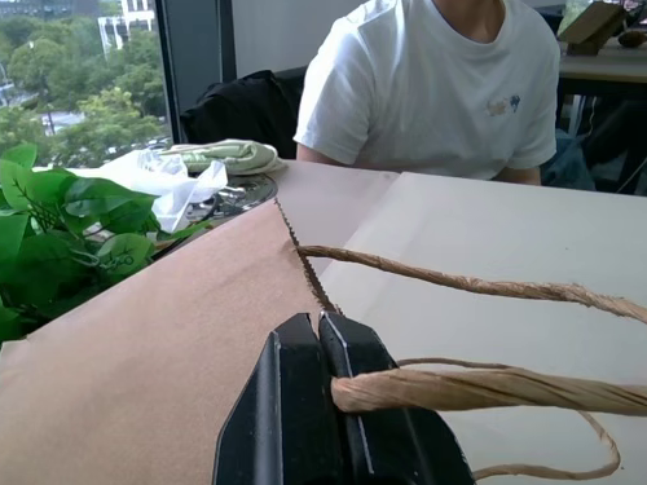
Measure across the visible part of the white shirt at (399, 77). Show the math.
Actual span ≈ 44.9 cm
Opposite edges: (308, 69), (557, 92)
Span in pixels = √((557 − 308)² + (92 − 69)²) = 250 px
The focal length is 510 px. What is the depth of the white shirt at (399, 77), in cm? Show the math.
Depth = focal length × actual span ÷ span in pixels = 510 × 44.9 ÷ 250 = 91.6 cm
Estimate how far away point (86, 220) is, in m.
0.42
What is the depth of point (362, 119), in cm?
83.5
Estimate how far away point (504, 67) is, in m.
0.85
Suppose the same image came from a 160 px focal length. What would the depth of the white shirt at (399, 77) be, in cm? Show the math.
Depth = focal length × actual span ÷ span in pixels = 160 × 44.9 ÷ 250 = 28.7 cm
